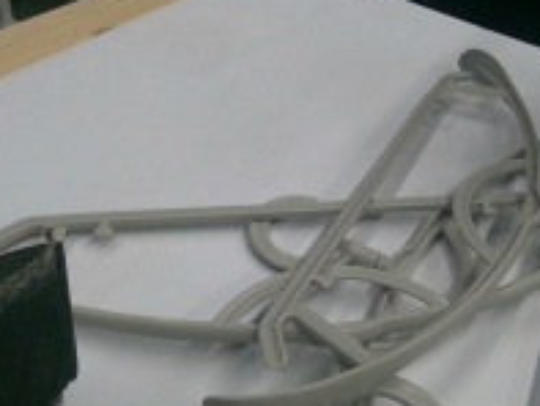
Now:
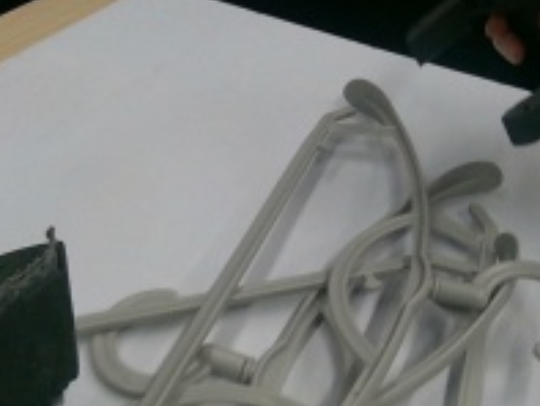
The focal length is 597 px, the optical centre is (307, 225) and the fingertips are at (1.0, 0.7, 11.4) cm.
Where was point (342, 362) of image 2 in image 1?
[461, 269]
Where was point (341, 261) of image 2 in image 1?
[463, 189]
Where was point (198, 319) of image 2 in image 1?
[340, 219]
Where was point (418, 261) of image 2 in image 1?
[532, 195]
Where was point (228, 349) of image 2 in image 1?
[364, 246]
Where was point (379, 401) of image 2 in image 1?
[497, 296]
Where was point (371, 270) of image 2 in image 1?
[488, 199]
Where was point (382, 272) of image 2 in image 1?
[498, 202]
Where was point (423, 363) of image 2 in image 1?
[536, 273]
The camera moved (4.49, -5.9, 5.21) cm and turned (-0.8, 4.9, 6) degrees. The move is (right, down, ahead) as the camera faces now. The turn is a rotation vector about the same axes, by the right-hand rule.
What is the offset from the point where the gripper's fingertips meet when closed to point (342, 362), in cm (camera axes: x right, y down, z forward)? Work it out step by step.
Same point in image 1: (461, 269)
Lens distortion: small
With the camera's turn undone = (461, 269) rotated by (0.8, -4.9, -6) degrees = (411, 247)
Shift in y = 247 - 362 = -115 px
Pixels from centre = 247 - 225 = 22 px
Depth = (focal length * move down - pixels from centre * move ahead) / shift = (597 * (-5.9) - 22 * 5.21) / (-115) = (-3522.3 - 114.62) / (-115) = -3636.92 / (-115) = 31.6 cm
Right of the camera = (x - centre x) * depth / focal length = (342 - 307) * 31.6 / 597 = 1.9 cm
Down from the camera = (y - centre y) * depth / focal length = (362 - 225) * 31.6 / 597 = 7.3 cm
Offset = (right, down, depth) - fingertips = (1.9, 7.3, 31.6) - (1.0, 0.7, 11.4) = (0.9, 6.6, 20.2) cm
Between the fingers? no
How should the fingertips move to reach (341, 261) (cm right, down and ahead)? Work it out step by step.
Same point in image 1: (463, 189)
Lens distortion: small
With the camera's turn undone = (463, 189) rotated by (0.8, -4.9, -6) degrees = (405, 168)
Shift in y = 168 - 261 = -93 px
Pixels from centre = 168 - 225 = -57 px
Depth = (focal length * move down - pixels from centre * move ahead) / shift = (597 * (-5.9) - (-57) * 5.21) / (-93) = (-3522.3 - (-296.97)) / (-93) = -3225.33 / (-93) = 34.7 cm
Right of the camera = (x - centre x) * depth / focal length = (341 - 307) * 34.7 / 597 = 2.0 cm
Down from the camera = (y - centre y) * depth / focal length = (261 - 225) * 34.7 / 597 = 2.1 cm
Offset = (right, down, depth) - fingertips = (2.0, 2.1, 34.7) - (1.0, 0.7, 11.4) = (1.0, 1.4, 23.3) cm
Between the fingers? no
